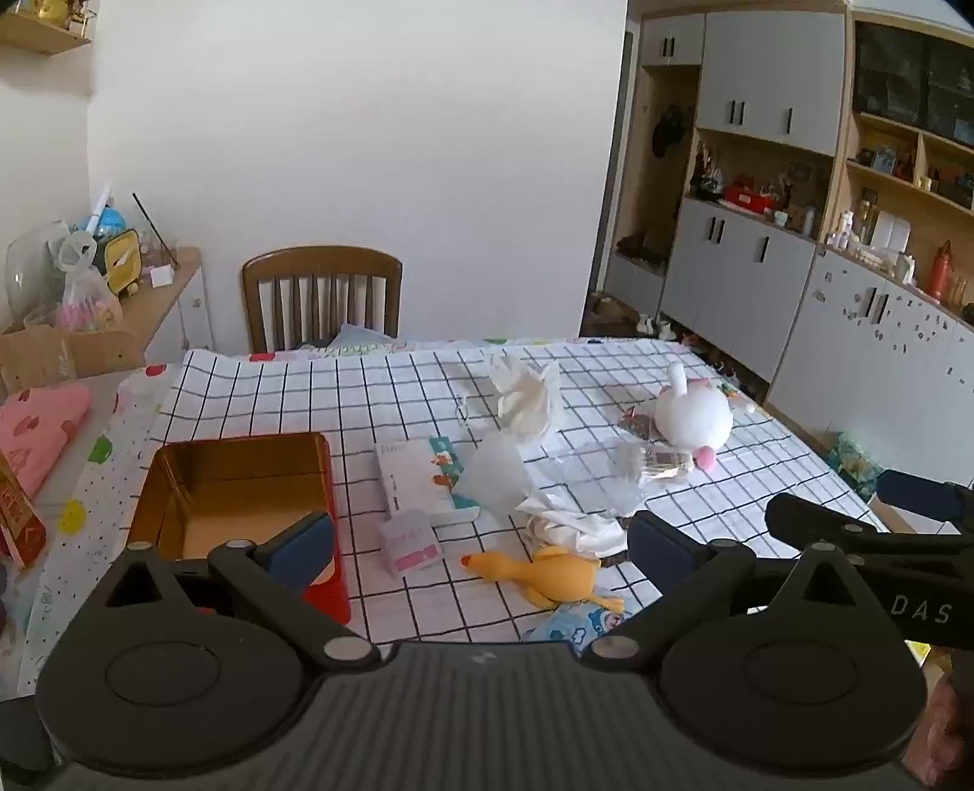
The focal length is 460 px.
Query: distance camera the booklet
Use cm.
Result: 43.8 cm
Query: How much distance separates the camera from the yellow rubber chicken in cm?
Result: 34.9 cm
Query: Give the depth of the crumpled white bag relative to the camera. Use cm.
Result: 53.3 cm
Query: How far back from the lens is the checked tablecloth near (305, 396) in cm?
Result: 57.8 cm
Query: The crumpled white cloth vs the wooden chair, which is nearer the lens?
Result: the crumpled white cloth
